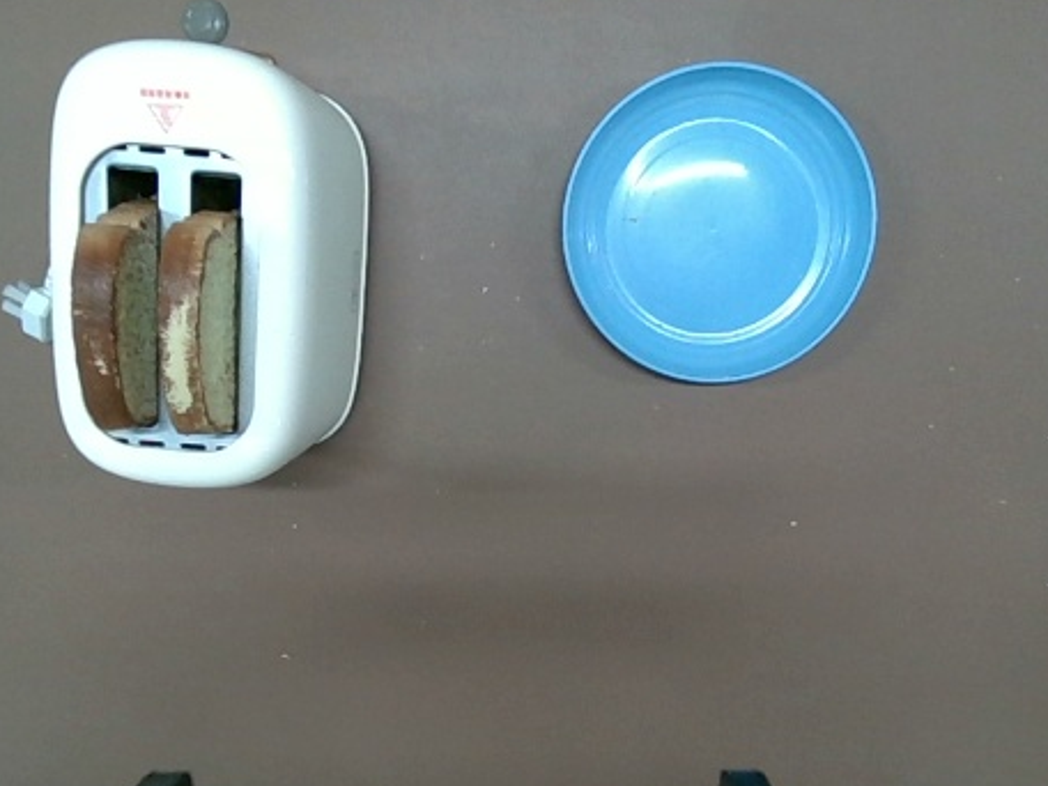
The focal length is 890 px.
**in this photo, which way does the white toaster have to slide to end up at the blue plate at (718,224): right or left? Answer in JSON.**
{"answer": "right"}

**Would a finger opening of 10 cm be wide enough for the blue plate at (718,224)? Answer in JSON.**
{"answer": false}

